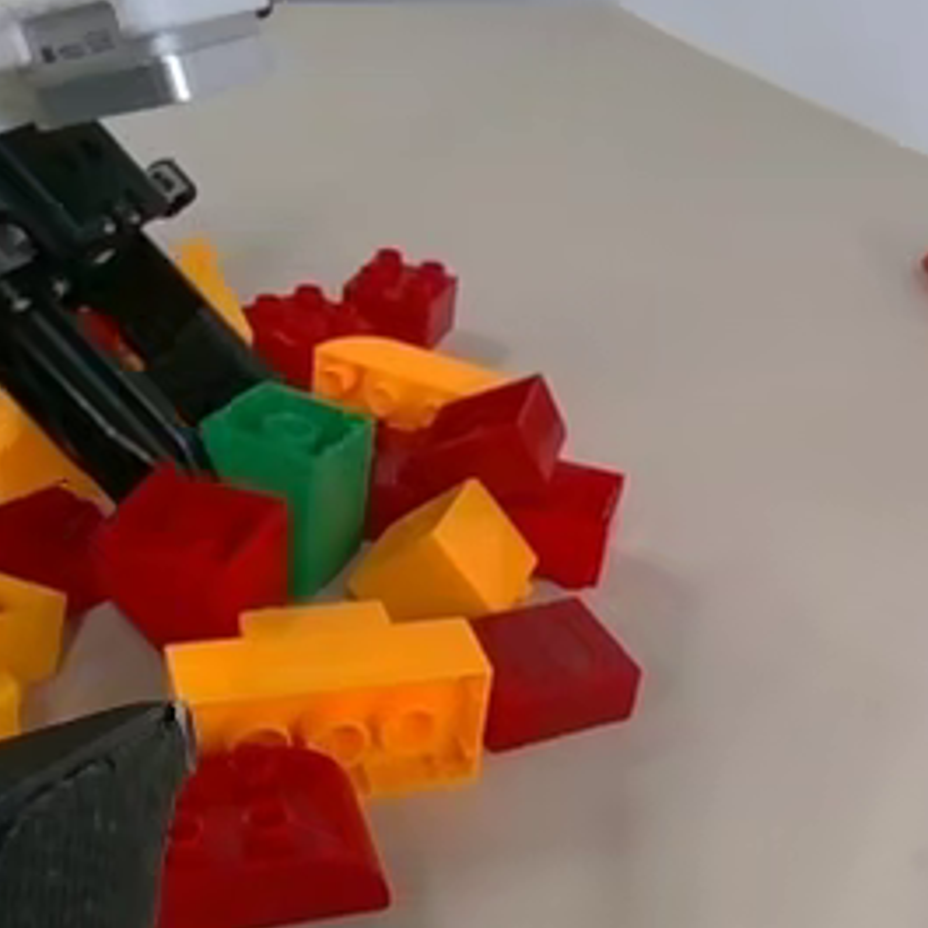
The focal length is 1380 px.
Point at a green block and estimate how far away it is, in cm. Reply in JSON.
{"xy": [285, 442], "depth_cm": 32.1}
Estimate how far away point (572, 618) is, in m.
0.333
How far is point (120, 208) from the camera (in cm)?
31.8
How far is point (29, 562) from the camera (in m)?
0.308
